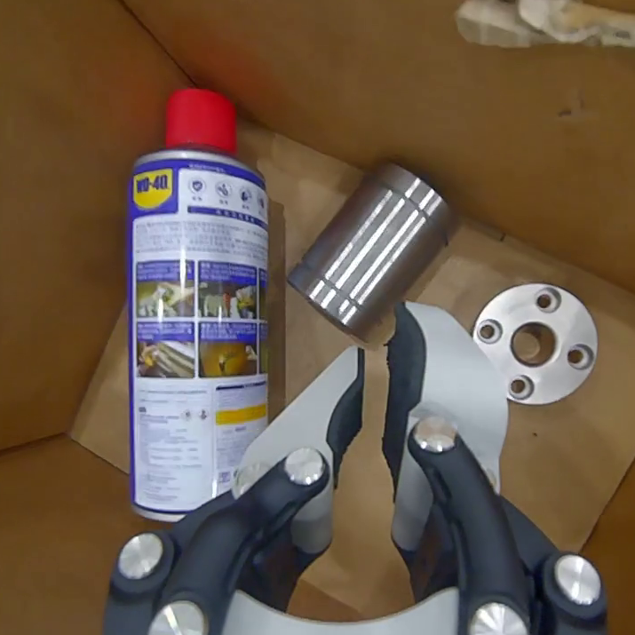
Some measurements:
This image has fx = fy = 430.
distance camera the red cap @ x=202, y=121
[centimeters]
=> 19 centimeters
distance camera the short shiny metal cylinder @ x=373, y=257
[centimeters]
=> 18 centimeters
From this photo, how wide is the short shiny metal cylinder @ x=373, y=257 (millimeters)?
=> 47 millimeters
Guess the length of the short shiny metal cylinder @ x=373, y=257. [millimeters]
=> 73 millimeters
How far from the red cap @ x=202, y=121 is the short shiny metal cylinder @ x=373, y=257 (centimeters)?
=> 10 centimeters
